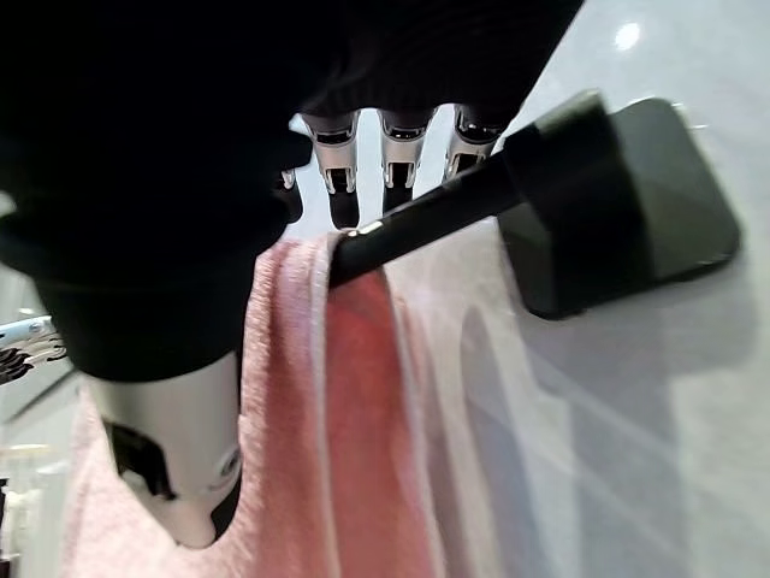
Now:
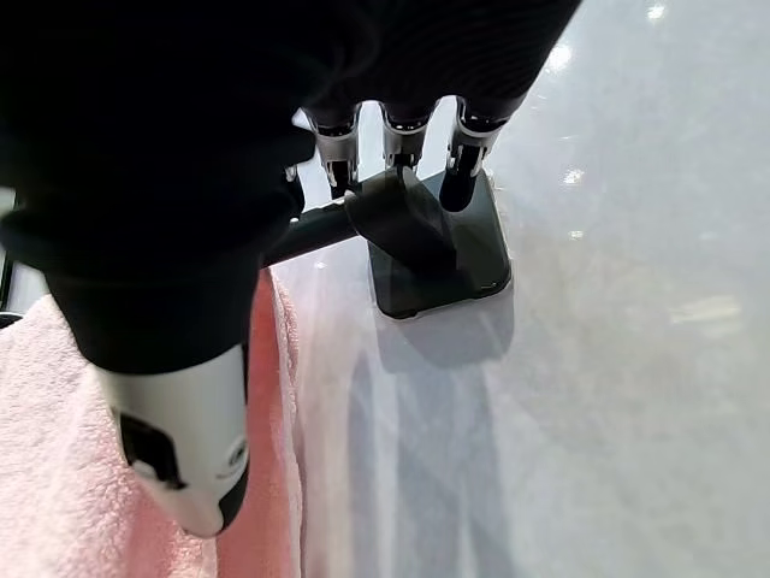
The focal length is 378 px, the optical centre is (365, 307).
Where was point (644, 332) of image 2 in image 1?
out of view
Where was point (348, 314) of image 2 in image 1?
[477, 322]
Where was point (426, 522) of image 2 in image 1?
out of view
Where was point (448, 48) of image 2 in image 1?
on the gripper
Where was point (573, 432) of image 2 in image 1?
out of view
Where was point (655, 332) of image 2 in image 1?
out of view
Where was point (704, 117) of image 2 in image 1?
out of view
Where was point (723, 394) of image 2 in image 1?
out of view
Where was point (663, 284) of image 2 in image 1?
out of view
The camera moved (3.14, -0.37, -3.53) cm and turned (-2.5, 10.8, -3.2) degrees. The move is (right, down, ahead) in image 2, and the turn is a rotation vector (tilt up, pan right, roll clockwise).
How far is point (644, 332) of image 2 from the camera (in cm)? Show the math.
In image 1: out of view, so can't triangulate
Depth by eye ≈ 16.7 cm
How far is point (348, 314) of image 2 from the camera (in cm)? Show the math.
In image 1: (477, 322)
Lens distortion: small
Without the rotation = (477, 322) rotated by (2.5, -10.8, 3.2) degrees = (402, 309)
Parallax in x = 402 − 348 = 54 px
Pixels from centre = 402 − 365 = 37 px
Depth = (focal length × move right − pixels from centre × move ahead) ÷ parallax = (378 × 3.14 − 37 × (-3.53)) ÷ 54 = (1186.92 − (-130.61)) ÷ 54 = 1317.53 ÷ 54 = 24.4 cm
